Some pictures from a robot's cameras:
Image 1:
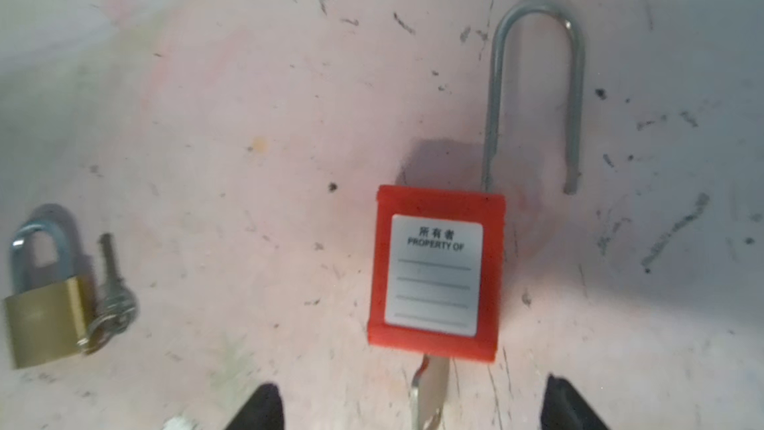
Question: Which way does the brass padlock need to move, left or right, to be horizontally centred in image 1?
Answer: right

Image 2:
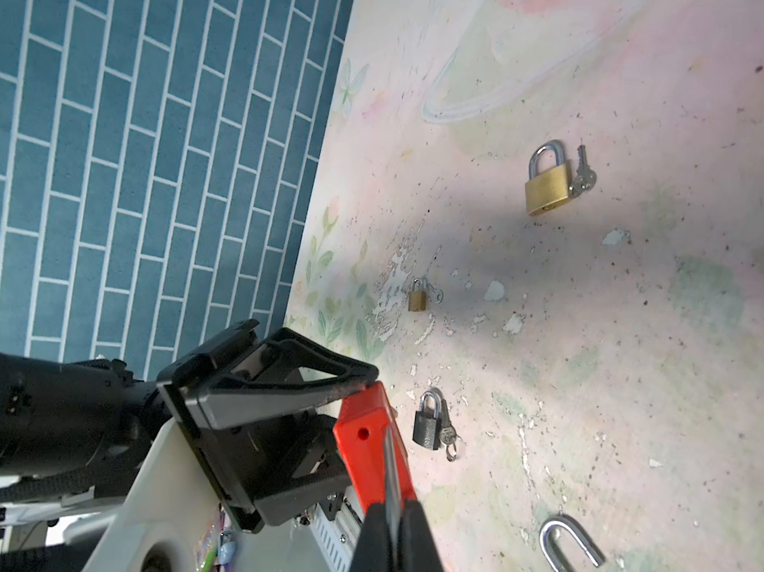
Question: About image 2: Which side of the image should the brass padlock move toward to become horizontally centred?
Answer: left

